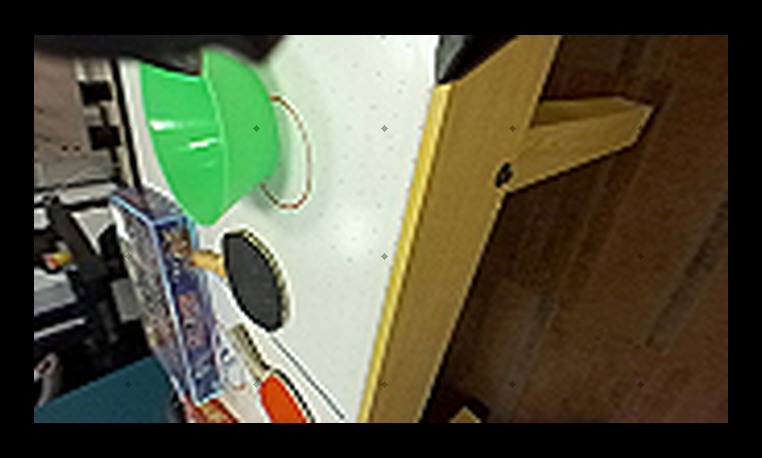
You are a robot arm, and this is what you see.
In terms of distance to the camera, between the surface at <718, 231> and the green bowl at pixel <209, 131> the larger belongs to the surface at <718, 231>.
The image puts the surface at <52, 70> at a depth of one hundred seventy-seven centimetres.
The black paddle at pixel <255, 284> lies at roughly fifty-three centimetres from the camera.
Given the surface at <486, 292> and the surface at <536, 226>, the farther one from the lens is the surface at <486, 292>.
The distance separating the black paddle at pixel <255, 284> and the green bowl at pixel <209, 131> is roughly twenty-one centimetres.
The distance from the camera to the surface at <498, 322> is one hundred twenty-one centimetres.
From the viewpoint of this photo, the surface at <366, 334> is thirty-nine centimetres away.
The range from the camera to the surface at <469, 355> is one hundred thirty-three centimetres.
